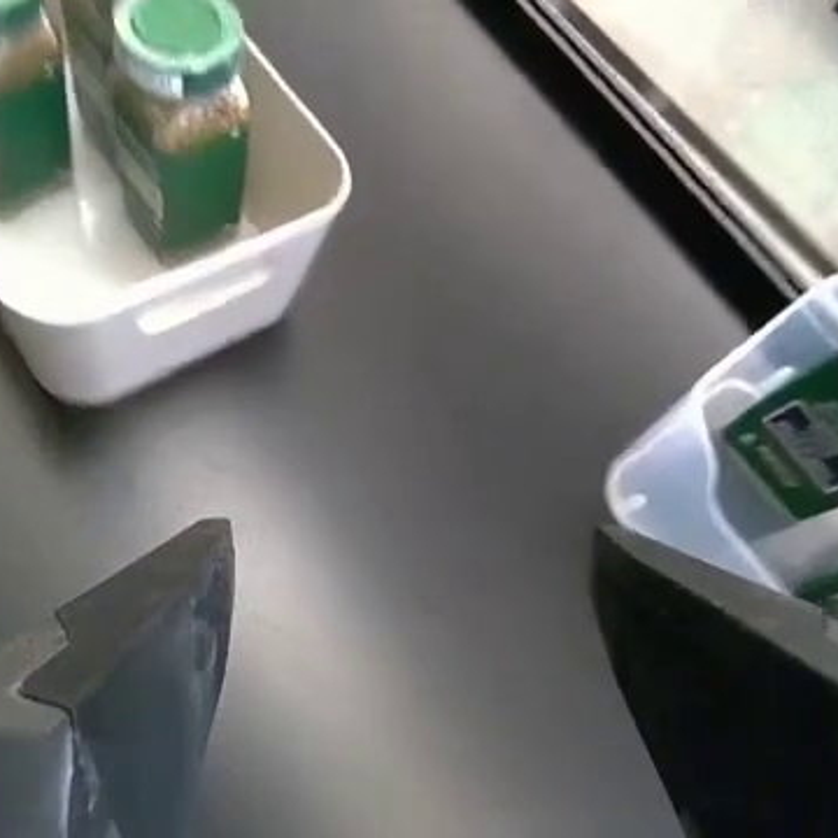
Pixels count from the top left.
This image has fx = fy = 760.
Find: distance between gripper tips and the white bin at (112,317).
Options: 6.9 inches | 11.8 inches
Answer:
6.9 inches
